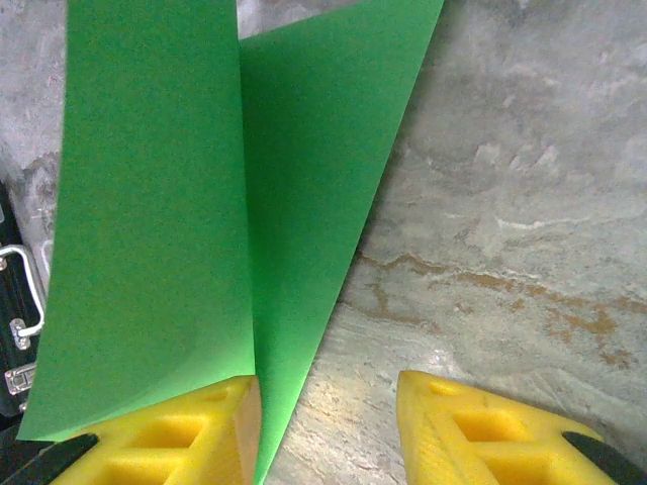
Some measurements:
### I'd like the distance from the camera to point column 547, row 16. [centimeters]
7.1 cm

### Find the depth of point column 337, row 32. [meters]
0.100 m

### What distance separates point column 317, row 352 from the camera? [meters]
0.135 m

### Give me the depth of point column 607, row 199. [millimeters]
71 mm

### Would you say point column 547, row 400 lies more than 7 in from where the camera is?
no

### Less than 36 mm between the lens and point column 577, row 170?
no

